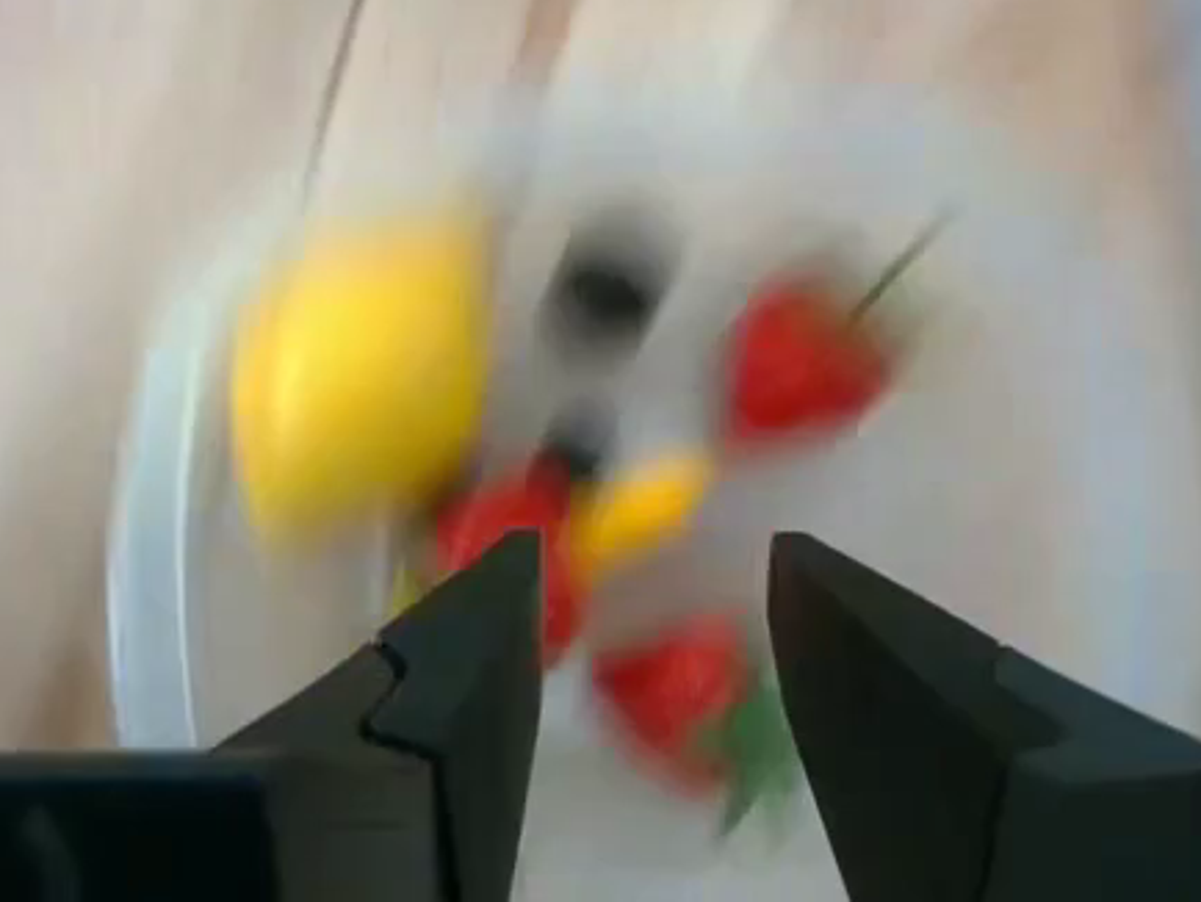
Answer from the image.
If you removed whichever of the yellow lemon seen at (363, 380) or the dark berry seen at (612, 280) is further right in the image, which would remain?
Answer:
the yellow lemon
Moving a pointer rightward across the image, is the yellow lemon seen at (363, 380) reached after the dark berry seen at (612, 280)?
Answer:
no
